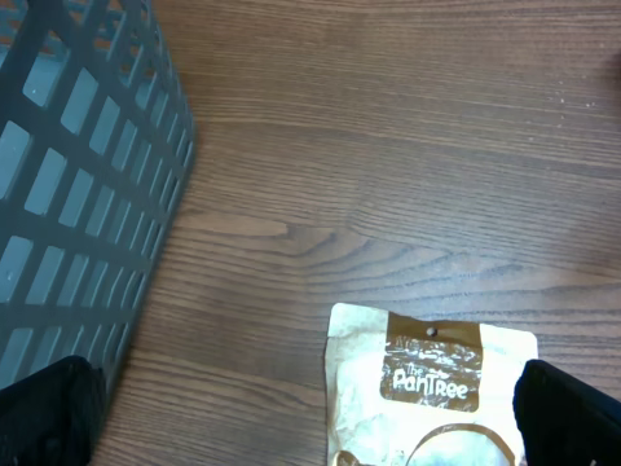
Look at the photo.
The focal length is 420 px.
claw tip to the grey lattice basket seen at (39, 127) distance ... 0.142 m.
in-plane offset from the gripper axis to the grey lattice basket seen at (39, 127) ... Left 0.100 m, up 0.038 m.
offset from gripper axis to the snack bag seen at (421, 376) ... Right 0.094 m, down 0.163 m.
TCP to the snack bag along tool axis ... 0.166 m.
